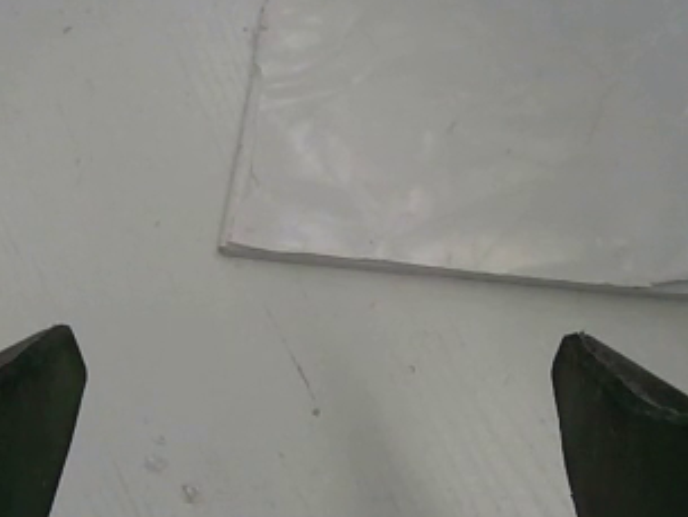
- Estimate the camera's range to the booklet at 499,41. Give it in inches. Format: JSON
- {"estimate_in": 12.9}
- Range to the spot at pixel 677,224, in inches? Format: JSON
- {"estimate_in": 11.6}
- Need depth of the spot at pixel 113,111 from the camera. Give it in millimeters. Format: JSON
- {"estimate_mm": 338}
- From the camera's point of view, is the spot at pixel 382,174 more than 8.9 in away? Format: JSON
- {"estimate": true}
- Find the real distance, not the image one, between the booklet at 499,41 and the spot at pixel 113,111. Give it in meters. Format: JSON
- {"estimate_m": 0.148}
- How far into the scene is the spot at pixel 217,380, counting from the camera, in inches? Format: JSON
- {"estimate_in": 11.7}
